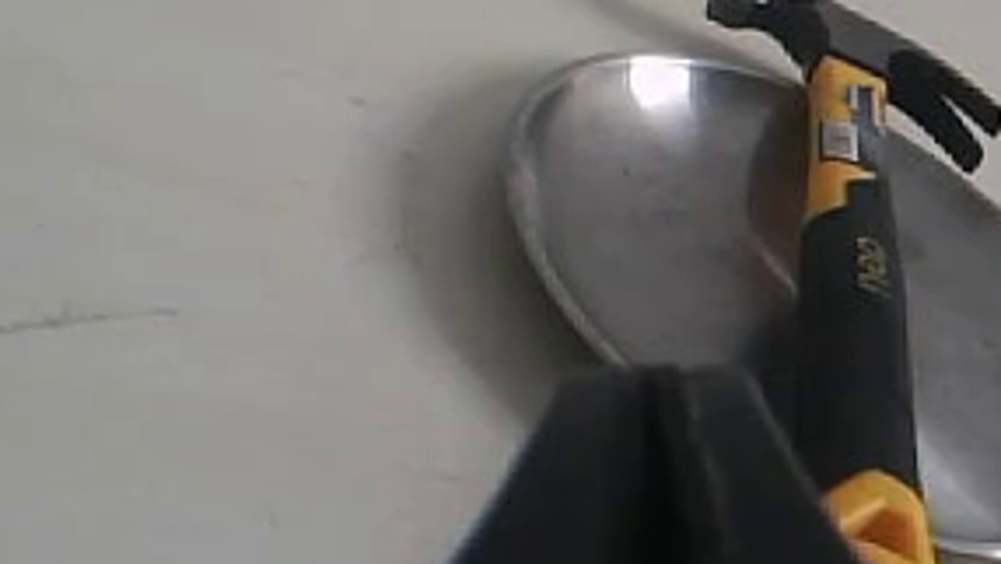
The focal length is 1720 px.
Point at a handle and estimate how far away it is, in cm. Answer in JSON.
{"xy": [848, 425], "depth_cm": 39.0}
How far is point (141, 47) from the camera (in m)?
0.47
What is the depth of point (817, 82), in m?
0.54
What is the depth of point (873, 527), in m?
0.37
